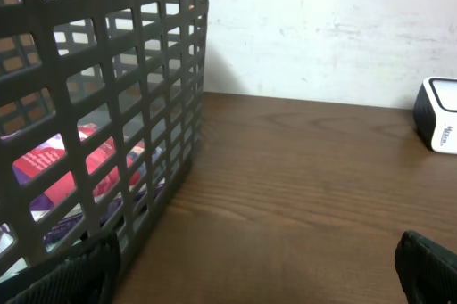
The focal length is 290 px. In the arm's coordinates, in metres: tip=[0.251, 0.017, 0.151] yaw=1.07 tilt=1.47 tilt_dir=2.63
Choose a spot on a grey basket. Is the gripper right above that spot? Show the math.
Grey basket: at (90, 53)
Spot straight below the gripper: below the image
Error right in the image: about -0.087 m
Error up in the image: about 0.087 m
Image right, in the arm's axes = (cos(yaw), sin(yaw)) = (cos(1.07), sin(1.07)) = (0.480, 0.877)
Image up, in the arm's axes = (-sin(yaw), cos(yaw)) = (-0.877, 0.480)
Move = error right * image right + error up * image up = -0.087 * (0.480, 0.877) + 0.087 * (-0.877, 0.480) = (-0.118, -0.035) m
New position = tip + move = (0.251, 0.017) + (-0.118, -0.035) = (0.133, -0.018) m
Distance to move = sqrt((-0.118)^2 + (-0.035)^2) = 0.123 m
Lined up (within 0.02 m)? 0.123 >= 0.02, so no
